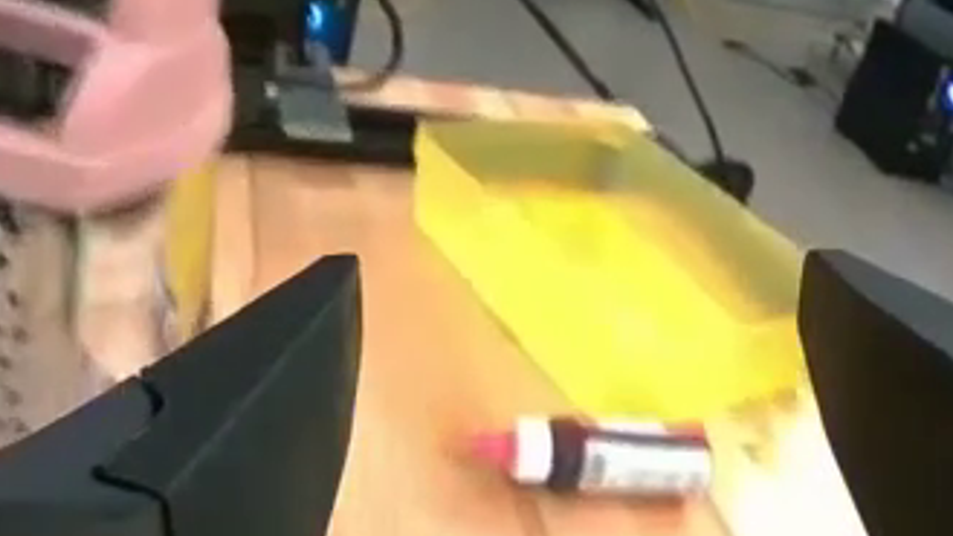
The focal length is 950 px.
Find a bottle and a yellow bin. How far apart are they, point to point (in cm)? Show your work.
Bottle: at (580, 456), depth ≈ 44.1 cm
Yellow bin: at (630, 270), depth ≈ 66.6 cm
Difference in the image plane ≈ 7.6 cm
Depth difference = 66.6 − 44.1 = 22.5 cm
Total distance = √(difference in the image plane² + depth difference²) = √(7.6² + 22.5²) = 23.7 cm
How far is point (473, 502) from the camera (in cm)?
43.4
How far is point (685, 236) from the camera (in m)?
0.683
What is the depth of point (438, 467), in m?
0.448
